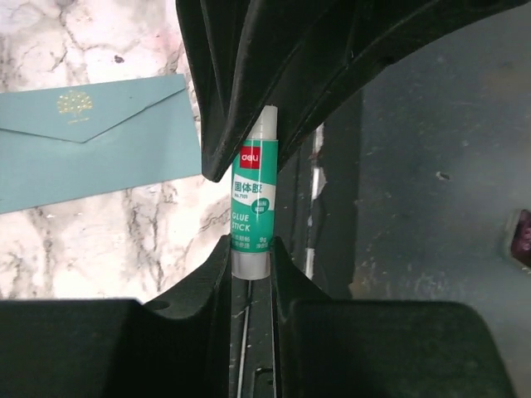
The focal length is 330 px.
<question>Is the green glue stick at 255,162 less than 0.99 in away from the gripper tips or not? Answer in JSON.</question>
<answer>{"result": false}</answer>
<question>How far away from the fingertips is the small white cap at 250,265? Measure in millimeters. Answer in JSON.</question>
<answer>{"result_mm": 14}</answer>
